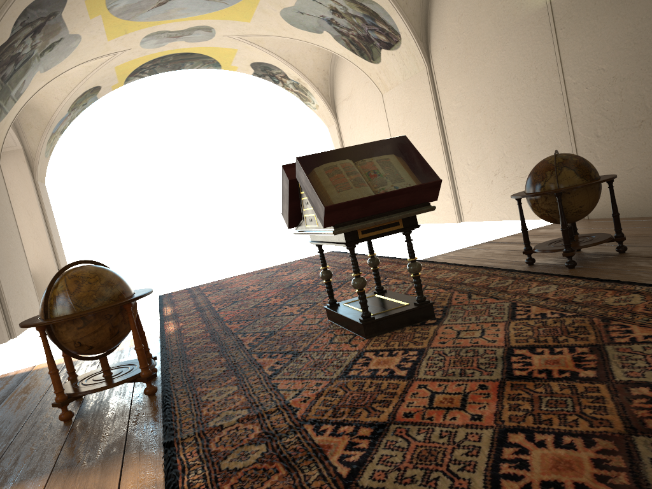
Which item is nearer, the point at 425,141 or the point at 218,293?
the point at 218,293

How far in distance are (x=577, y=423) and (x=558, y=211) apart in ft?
14.6

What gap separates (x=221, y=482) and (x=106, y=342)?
2.68m

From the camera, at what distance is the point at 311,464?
3.31 metres

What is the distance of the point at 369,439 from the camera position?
11.4 feet

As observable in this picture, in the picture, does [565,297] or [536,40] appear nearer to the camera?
[565,297]

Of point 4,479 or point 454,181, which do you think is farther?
point 454,181

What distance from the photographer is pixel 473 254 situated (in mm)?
9570

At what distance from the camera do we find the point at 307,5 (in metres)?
15.6

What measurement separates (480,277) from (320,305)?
7.28ft

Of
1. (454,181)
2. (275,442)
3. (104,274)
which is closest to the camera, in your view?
(275,442)

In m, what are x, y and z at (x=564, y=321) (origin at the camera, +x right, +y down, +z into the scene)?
(2.05, 0.56, 4.86)

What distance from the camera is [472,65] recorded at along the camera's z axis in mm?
13046

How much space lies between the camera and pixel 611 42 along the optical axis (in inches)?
362

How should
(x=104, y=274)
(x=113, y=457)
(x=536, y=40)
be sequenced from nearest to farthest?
1. (x=113, y=457)
2. (x=104, y=274)
3. (x=536, y=40)

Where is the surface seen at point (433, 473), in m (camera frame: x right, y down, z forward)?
(0.55, 1.12, 2.91)

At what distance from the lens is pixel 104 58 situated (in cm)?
1768

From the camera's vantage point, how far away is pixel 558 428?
3.07 metres

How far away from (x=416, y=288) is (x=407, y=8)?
10.5m

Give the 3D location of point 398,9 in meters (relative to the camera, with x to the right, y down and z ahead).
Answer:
(1.80, -6.09, 13.97)

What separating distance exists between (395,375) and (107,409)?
9.38 ft

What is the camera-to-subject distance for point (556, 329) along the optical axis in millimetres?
4700

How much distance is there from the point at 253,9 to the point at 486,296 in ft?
43.4
